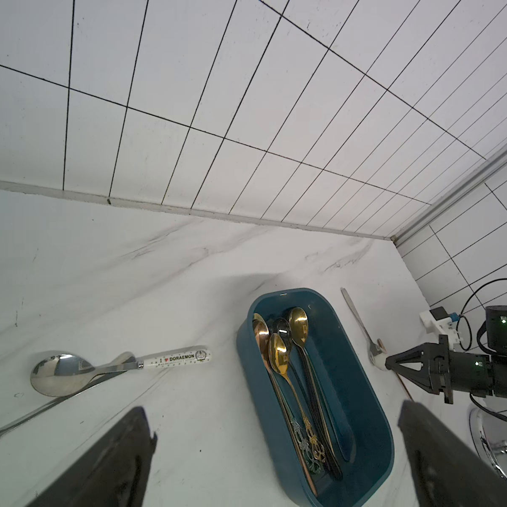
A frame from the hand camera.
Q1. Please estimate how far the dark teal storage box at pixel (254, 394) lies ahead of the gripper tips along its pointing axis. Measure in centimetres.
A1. 18.7

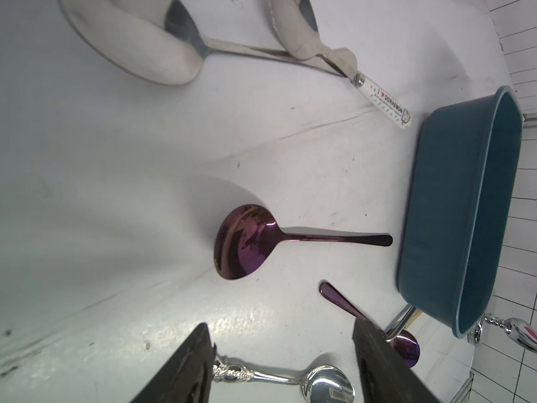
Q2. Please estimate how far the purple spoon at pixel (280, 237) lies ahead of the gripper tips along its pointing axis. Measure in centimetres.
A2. 6.7

